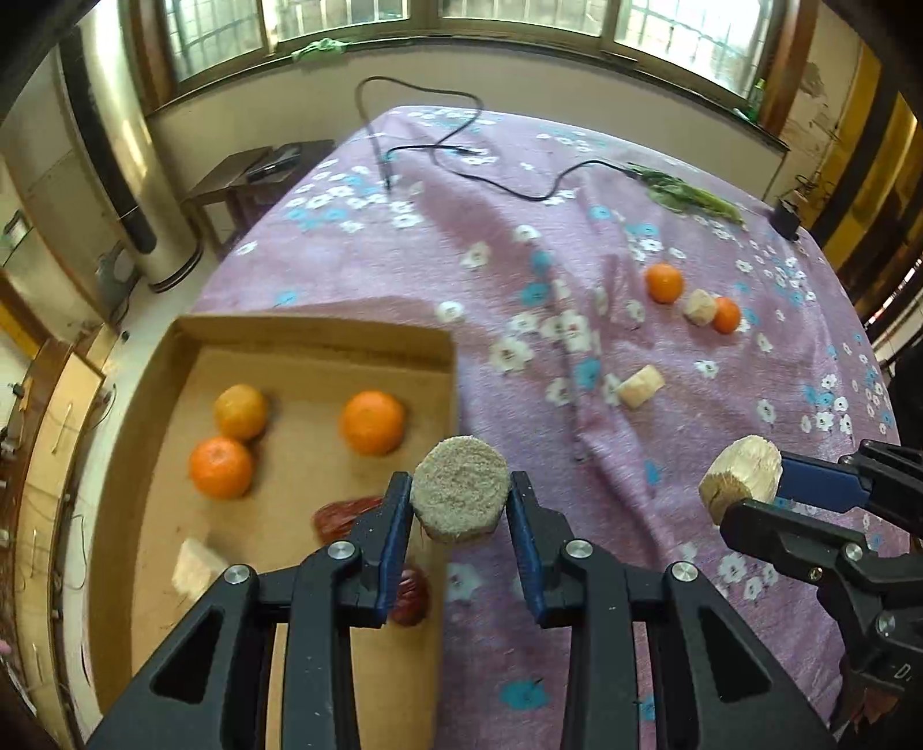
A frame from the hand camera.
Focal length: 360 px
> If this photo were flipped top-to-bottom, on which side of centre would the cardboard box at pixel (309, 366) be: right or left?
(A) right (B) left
(B) left
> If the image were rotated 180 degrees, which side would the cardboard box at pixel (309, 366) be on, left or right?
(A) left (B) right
(B) right
